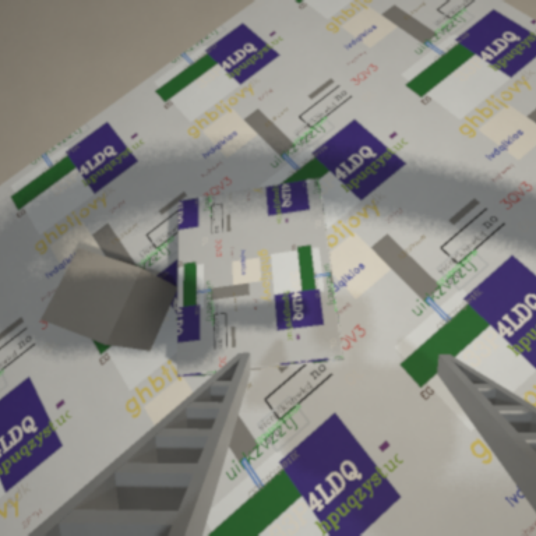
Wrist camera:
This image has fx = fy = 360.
1. Do you need to move left to be aligned with the box at [256, 279]?
(A) No
(B) Yes
B
2. Do you need to move left to be aligned with the block at [110, 302]?
(A) No
(B) Yes
B
3. Do you need to move left to be aligned with point [454, 76]?
(A) Yes
(B) No
B
4. Do you need to move left to be aligned with point [289, 161]?
(A) Yes
(B) No
A
5. how far do I still have to push forward to be even with the block at [110, 302]
(A) 2.4 in
(B) 3.8 in
B
6. Would the gripper still be short of the box at [256, 279] after advancing 2 in in the direction it points?
(A) No
(B) Yes
B
